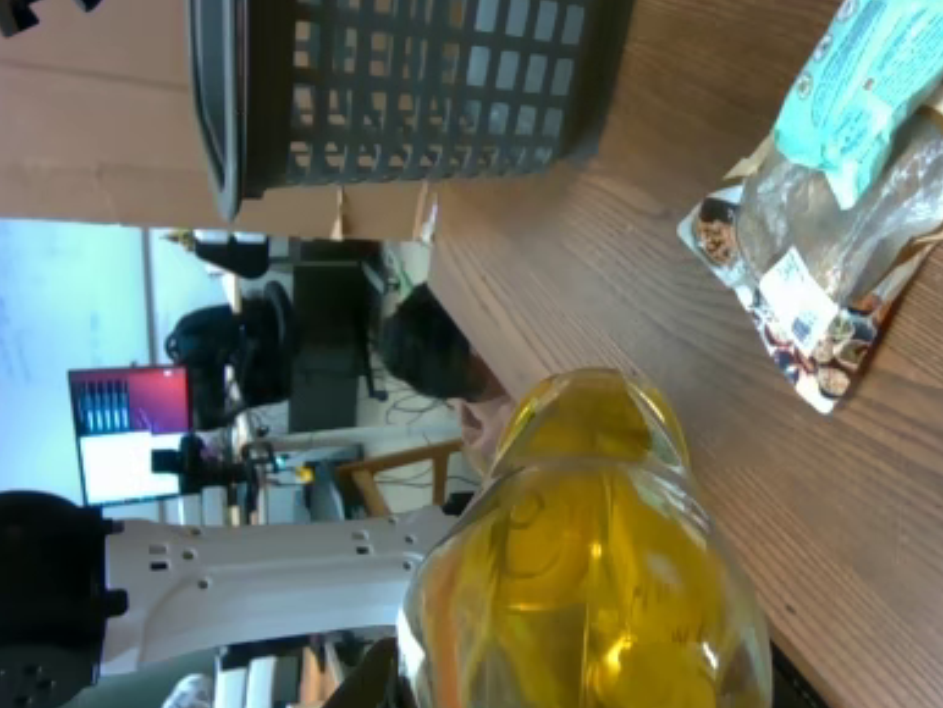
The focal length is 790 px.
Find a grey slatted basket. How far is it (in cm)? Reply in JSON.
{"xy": [394, 69], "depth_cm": 51.0}
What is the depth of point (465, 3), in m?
0.51
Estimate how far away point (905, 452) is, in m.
0.40
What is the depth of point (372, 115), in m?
0.52
